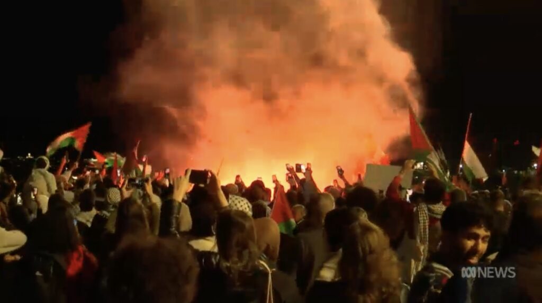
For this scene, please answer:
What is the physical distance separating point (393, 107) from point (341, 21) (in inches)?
142

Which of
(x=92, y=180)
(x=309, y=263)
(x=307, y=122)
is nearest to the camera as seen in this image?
(x=309, y=263)

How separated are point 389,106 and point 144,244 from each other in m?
21.0

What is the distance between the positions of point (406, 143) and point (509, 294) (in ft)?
71.4

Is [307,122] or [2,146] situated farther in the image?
[2,146]

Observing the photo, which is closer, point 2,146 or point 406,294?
point 406,294

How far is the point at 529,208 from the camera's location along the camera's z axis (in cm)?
265

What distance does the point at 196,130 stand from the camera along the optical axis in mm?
23578

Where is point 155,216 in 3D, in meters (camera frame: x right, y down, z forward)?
(-0.84, 0.47, 4.79)

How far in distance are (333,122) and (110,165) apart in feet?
31.6

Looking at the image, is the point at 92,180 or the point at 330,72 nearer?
the point at 92,180

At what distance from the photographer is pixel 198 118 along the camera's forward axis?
77.5 ft

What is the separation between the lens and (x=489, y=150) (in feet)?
130

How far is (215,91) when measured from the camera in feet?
76.9

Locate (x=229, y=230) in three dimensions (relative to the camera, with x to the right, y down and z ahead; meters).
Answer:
(-0.20, 0.39, 3.21)

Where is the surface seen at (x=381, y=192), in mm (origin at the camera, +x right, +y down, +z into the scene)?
(1286, 481, 7633)

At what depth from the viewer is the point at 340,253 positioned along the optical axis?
3.71 m

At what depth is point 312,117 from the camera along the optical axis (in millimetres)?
23000

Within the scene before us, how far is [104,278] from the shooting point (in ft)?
10.5

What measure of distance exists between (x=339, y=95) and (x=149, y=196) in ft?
58.5

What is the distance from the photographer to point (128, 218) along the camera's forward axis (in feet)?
12.8

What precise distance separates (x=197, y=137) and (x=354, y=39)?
6.57 metres

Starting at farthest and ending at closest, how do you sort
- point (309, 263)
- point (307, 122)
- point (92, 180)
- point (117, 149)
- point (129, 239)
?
1. point (117, 149)
2. point (307, 122)
3. point (92, 180)
4. point (309, 263)
5. point (129, 239)
